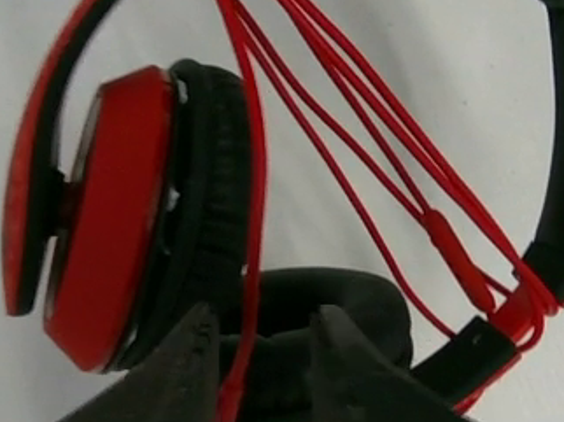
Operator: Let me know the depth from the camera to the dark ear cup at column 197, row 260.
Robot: The depth is 16.8 centimeters.
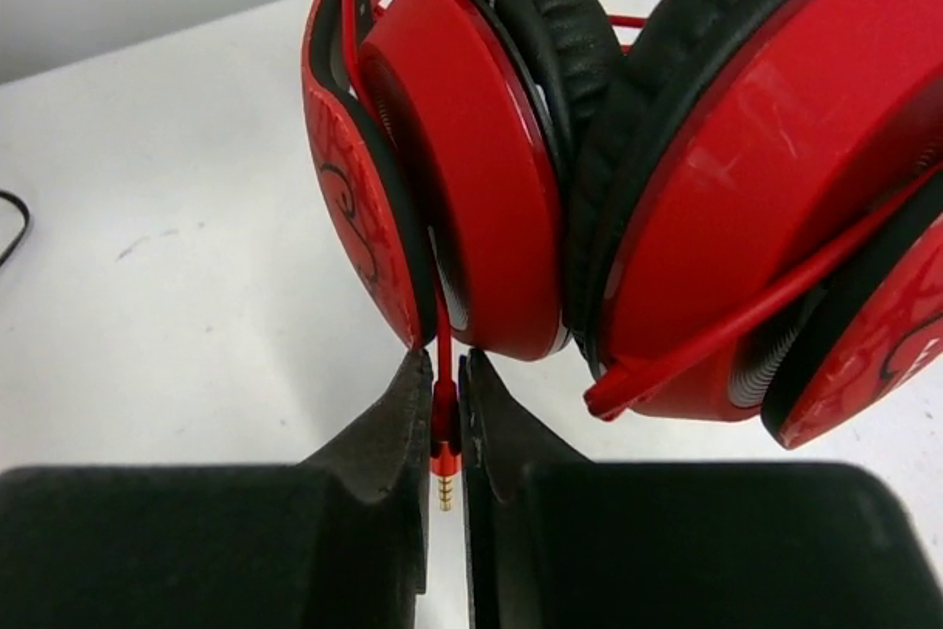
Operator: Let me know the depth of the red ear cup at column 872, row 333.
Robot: The depth is 9.7 centimeters.
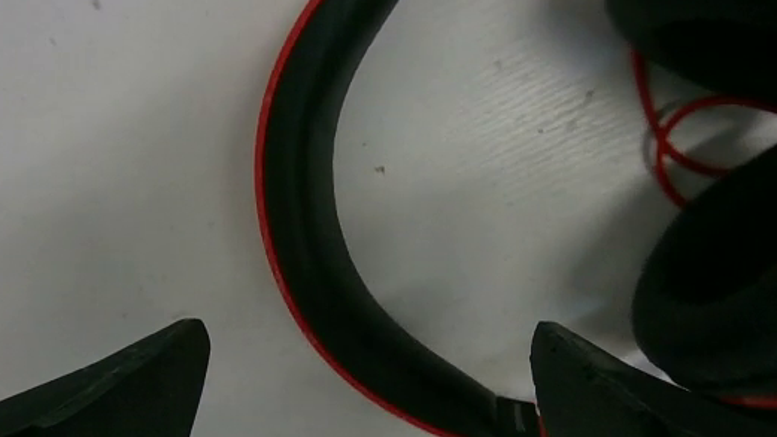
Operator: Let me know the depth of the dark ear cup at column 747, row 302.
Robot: The depth is 15.2 centimeters.
